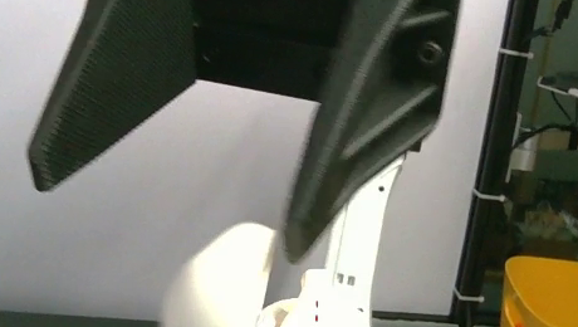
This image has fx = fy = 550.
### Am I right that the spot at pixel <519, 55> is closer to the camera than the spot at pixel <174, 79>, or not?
no

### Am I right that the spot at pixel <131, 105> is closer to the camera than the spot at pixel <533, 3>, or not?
yes

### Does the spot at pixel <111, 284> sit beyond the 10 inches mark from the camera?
yes

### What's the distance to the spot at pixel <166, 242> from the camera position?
31.4 inches

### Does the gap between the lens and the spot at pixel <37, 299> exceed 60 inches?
no

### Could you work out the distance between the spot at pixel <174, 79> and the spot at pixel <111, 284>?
27.8 inches

